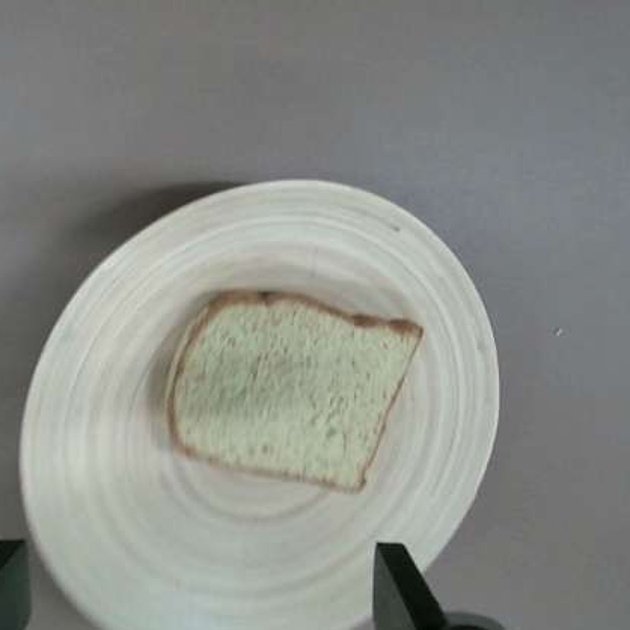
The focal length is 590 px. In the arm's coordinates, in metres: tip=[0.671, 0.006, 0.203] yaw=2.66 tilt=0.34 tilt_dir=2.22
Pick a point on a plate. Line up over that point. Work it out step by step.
Plate: at (205, 564)
Where the gripper would land: (124, 398)
Error right in the image ≈ 0.046 m
Error up in the image ≈ -0.122 m
Image right, in the arm's axes = (cos(yaw), sin(yaw)) = (cos(2.66), sin(2.66)) = (-0.886, 0.463)
Image up, in the arm's axes = (-sin(yaw), cos(yaw)) = (-0.463, -0.886)
Move = error right × image right + error up × image up = 0.046 × (-0.886, 0.463) + (-0.122) × (-0.463, -0.886) = (0.016, 0.129) m
New position = tip + move = (0.671, 0.006) + (0.016, 0.129) = (0.687, 0.135) m
Length of the move = √(0.016² + 0.129²) = 0.130 m
Lined up before moving (within 0.02 m)? 0.130 ≥ 0.02, so no
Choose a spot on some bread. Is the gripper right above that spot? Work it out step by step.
Bread: at (285, 383)
Where the gripper would land: (124, 398)
Error right in the image ≈ 0.093 m
Error up in the image ≈ 0.003 m
Image right, in the arm's axes = (cos(yaw), sin(yaw)) = (cos(2.66), sin(2.66)) = (-0.886, 0.463)
Image up, in the arm's axes = (-sin(yaw), cos(yaw)) = (-0.463, -0.886)
Move = error right × image right + error up × image up = 0.093 × (-0.886, 0.463) + 0.003 × (-0.463, -0.886) = (-0.084, 0.040) m
New position = tip + move = (0.671, 0.006) + (-0.084, 0.040) = (0.587, 0.046) m
Length of the move = √((-0.084)² + 0.040²) = 0.093 m
Lined up (within 0.02 m)? 0.093 ≥ 0.02, so no
